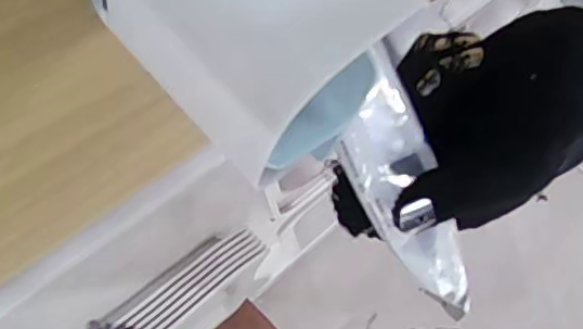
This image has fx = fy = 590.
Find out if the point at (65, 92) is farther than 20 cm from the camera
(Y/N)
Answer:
Y
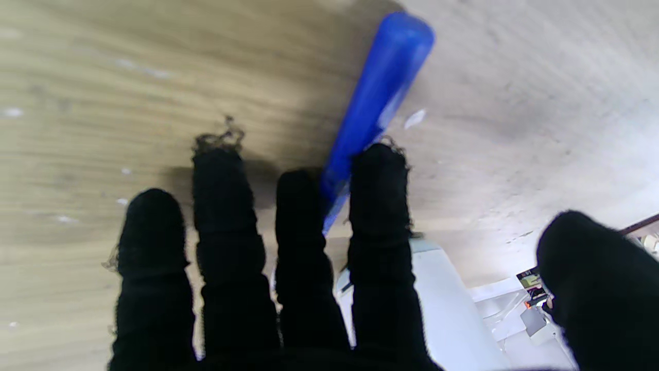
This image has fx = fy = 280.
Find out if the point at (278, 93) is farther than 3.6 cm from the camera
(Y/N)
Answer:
Y
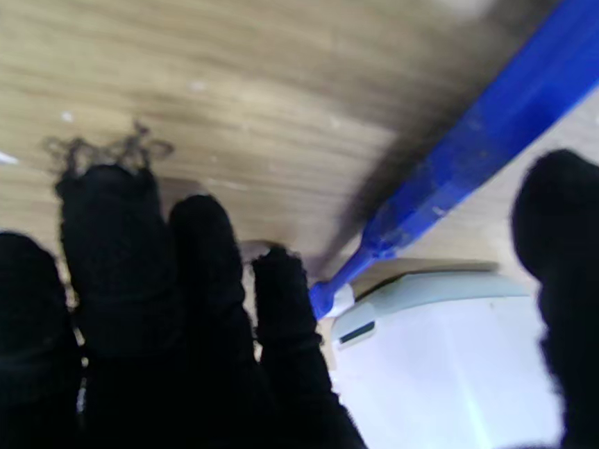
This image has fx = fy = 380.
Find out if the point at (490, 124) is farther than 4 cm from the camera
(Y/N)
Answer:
Y
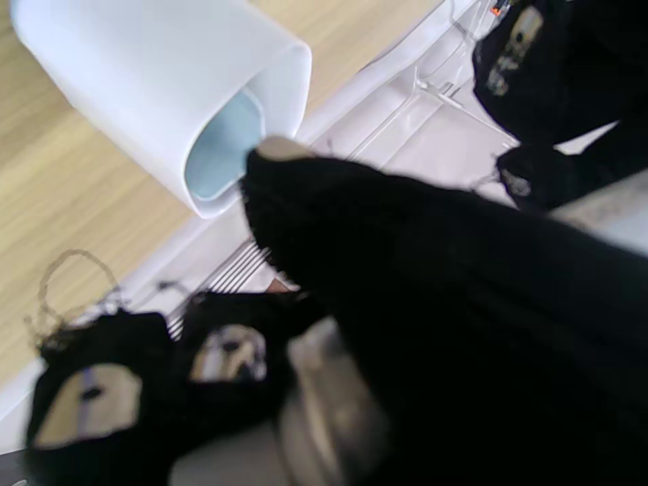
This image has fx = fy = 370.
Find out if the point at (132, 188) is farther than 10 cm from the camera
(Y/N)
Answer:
Y
